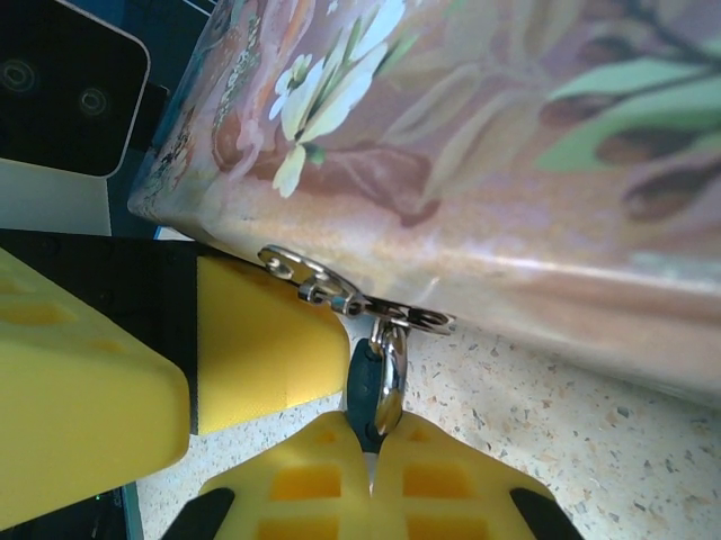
<question>Which one is more in the foreground, the padlock near (363,388) or the spot at (104,263)?</question>
<answer>The padlock near (363,388) is closest.</answer>
<question>Judge whether the spot at (353,408) lies more than 8 inches away from the camera.</question>
<answer>Nope.</answer>
<question>What's the camera depth reading for the spot at (279,322)?</question>
<answer>The depth is 4.8 inches.</answer>
